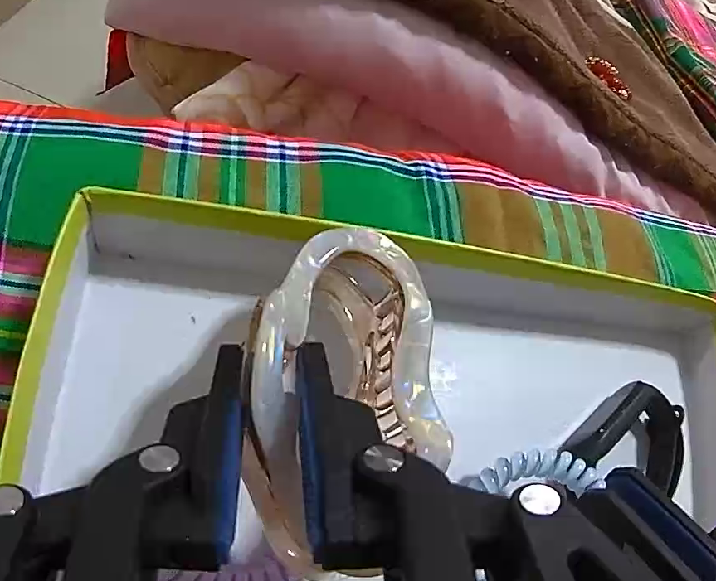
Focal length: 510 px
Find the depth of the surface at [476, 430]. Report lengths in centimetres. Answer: It's 17.0 centimetres away.
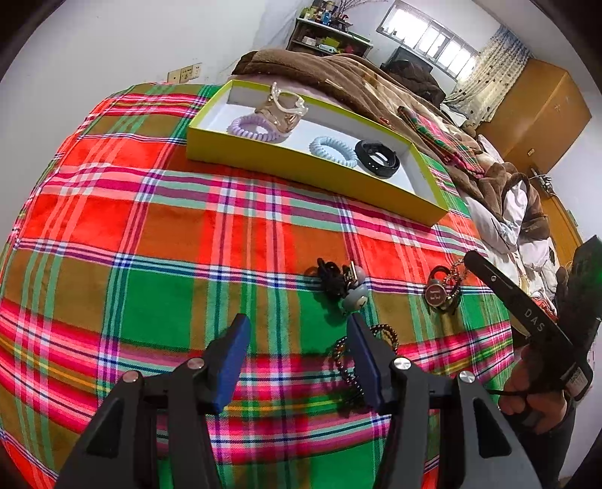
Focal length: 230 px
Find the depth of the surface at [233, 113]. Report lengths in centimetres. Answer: It's 23.5 centimetres away.
